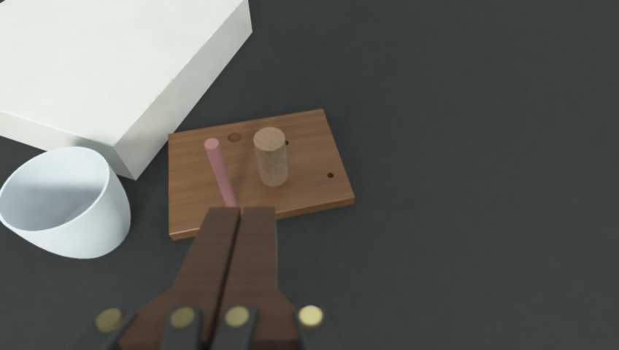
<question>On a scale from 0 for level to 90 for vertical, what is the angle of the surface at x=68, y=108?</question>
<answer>About 0°</answer>
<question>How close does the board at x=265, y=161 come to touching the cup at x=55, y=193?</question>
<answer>About 1 in</answer>
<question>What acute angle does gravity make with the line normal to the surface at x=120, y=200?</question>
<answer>About 86°</answer>
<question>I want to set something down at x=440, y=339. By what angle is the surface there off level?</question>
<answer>About 0°</answer>
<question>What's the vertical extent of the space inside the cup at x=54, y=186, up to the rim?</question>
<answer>About 2 in</answer>
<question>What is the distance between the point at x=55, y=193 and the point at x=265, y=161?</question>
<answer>About 6 in</answer>
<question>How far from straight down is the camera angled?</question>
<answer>About 36°</answer>
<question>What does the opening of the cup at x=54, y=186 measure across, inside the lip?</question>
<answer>About 2 in</answer>
